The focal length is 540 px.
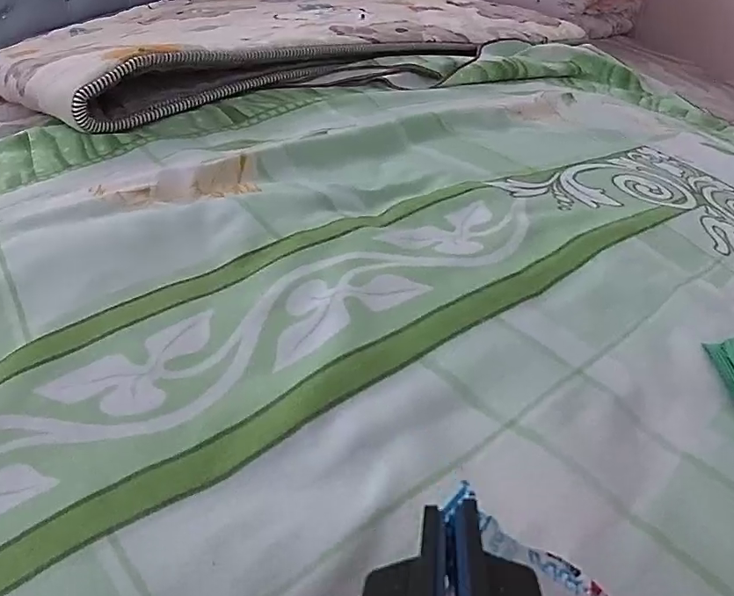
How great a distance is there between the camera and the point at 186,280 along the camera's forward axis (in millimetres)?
238

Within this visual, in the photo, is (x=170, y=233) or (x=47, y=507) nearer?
(x=47, y=507)

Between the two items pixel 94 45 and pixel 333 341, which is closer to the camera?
pixel 333 341

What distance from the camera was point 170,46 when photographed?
43.2 cm

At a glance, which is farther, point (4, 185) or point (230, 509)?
point (4, 185)

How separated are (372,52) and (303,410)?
1.674ft

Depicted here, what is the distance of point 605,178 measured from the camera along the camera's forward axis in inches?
14.96

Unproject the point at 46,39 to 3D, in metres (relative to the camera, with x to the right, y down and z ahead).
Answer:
(-0.669, -0.556, 0.878)

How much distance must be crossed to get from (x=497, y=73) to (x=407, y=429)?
563mm

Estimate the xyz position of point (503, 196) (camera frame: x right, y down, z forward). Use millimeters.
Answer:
(84, -65, 330)

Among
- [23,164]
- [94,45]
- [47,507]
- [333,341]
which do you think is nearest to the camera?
[47,507]

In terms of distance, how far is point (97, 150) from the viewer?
38.5cm

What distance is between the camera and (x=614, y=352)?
215 mm

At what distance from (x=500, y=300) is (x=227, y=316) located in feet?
0.392

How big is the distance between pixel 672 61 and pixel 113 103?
1.341 metres

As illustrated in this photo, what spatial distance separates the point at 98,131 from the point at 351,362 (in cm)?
35.0

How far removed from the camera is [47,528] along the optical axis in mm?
133

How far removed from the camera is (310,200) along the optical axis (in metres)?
0.306

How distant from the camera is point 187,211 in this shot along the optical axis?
0.941 ft

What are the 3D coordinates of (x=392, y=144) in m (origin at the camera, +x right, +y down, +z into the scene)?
(0.017, -0.115, 0.394)

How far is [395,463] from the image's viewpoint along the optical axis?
0.535ft

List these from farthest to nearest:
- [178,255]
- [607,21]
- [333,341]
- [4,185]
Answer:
[607,21] → [4,185] → [178,255] → [333,341]

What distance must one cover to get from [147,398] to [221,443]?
0.036 metres
